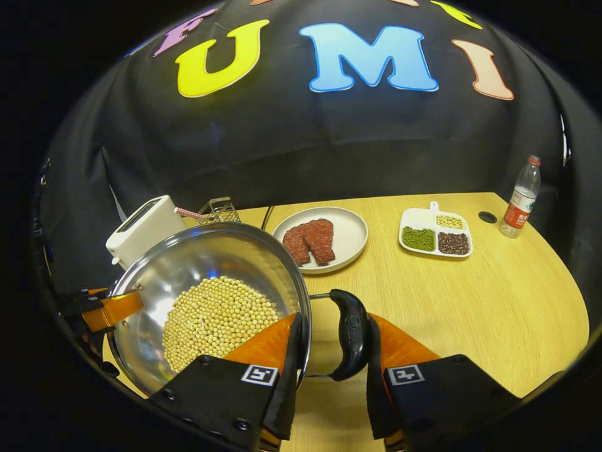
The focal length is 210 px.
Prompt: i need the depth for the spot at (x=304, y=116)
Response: 0.473m

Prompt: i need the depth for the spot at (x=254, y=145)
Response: 0.541m

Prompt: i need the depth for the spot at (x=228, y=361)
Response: 0.070m

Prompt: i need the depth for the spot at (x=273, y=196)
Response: 0.642m

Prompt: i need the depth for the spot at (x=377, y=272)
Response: 0.337m

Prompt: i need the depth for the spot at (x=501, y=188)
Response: 0.436m

